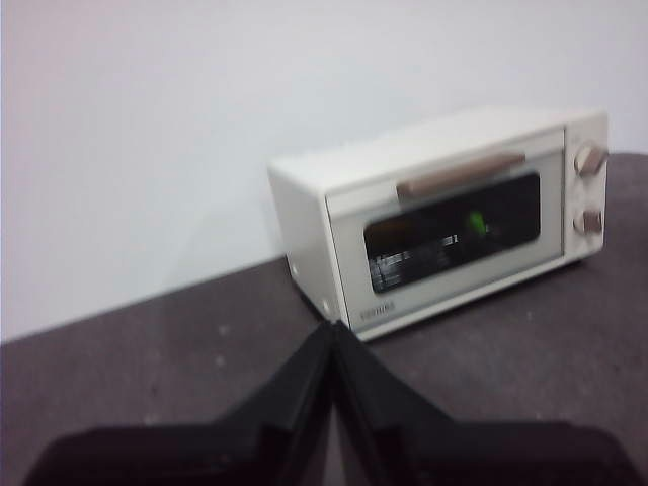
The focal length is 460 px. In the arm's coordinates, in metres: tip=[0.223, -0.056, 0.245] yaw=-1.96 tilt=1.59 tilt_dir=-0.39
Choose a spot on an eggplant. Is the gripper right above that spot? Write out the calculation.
Eggplant: pixel (476, 222)
Going straight down, the gripper lands: below the image
Gap right in the image ≈ 0.145 m
Gap up in the image ≈ 0.393 m
Image right, in the arm's axes = (cos(yaw), sin(yaw)) = (cos(-1.96), sin(-1.96)) = (-0.379, -0.925)
Image up, in the arm's axes = (-sin(yaw), cos(yaw)) = (0.925, -0.379)
Move = gap right × image right + gap up × image up = 0.145 × (-0.379, -0.925) + 0.393 × (0.925, -0.379) = (0.309, -0.283) m
Target = tip + move = (0.223, -0.056) + (0.309, -0.283) = (0.532, -0.339) m
Length of the move = √(0.309² + (-0.283)²) = 0.419 m
Lined up (within 0.02 m)? 0.419 ≥ 0.02, so no
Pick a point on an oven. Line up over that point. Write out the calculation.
Oven: pixel (455, 228)
Going straight down, the gripper lands: below the image
Gap right in the image ≈ 0.118 m
Gap up in the image ≈ 0.382 m
Image right, in the arm's axes = (cos(yaw), sin(yaw)) = (cos(-1.96), sin(-1.96)) = (-0.379, -0.925)
Image up, in the arm's axes = (-sin(yaw), cos(yaw)) = (0.925, -0.379)
Move = gap right × image right + gap up × image up = 0.118 × (-0.379, -0.925) + 0.382 × (0.925, -0.379) = (0.309, -0.254) m
Target = tip + move = (0.223, -0.056) + (0.309, -0.254) = (0.532, -0.310) m
Length of the move = √(0.309² + (-0.254)²) = 0.400 m
Lined up before the move (within 0.02 m)? 0.400 ≥ 0.02, so no
